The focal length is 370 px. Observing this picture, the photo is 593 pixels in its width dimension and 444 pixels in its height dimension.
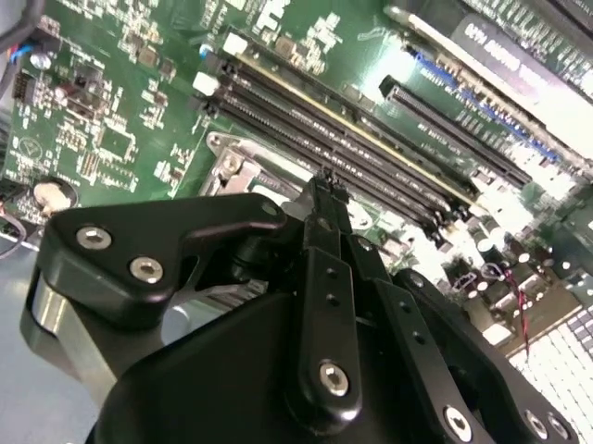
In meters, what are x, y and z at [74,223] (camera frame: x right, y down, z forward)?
(-0.044, 0.001, 0.072)

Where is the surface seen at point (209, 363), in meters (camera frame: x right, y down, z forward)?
(-0.015, 0.025, 0.063)

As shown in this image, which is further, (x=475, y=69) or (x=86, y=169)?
(x=86, y=169)

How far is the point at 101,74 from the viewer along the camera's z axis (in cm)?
17.4

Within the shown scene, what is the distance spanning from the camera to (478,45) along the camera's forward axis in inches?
3.91

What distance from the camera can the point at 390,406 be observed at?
71mm

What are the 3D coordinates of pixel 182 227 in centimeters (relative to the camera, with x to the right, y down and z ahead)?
(-2.7, 0.2, 8.7)

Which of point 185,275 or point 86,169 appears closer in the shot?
point 185,275

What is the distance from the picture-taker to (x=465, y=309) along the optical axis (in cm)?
24.2

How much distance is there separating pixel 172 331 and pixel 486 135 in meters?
0.216

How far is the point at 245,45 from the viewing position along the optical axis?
14.8 centimetres

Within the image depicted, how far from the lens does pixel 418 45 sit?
0.126 metres

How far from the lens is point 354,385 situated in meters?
0.064

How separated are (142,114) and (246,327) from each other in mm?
149

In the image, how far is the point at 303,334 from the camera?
0.231ft

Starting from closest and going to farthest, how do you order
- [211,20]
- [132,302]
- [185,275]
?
[132,302] < [185,275] < [211,20]

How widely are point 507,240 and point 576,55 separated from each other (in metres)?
0.103

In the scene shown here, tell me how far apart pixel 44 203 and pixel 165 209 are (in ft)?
0.538

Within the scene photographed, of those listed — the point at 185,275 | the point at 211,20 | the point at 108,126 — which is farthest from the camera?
the point at 108,126

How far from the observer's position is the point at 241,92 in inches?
6.76

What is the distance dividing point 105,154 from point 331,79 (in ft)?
0.413

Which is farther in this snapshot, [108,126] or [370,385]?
[108,126]

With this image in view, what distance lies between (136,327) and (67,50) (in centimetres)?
15.9
